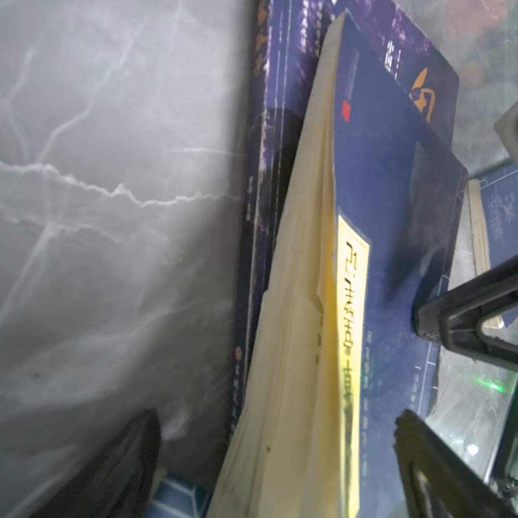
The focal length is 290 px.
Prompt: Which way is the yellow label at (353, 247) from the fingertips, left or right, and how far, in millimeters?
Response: right: 29

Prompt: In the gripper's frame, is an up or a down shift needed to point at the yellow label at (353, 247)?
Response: up

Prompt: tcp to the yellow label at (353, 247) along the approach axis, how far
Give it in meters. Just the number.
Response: 0.039

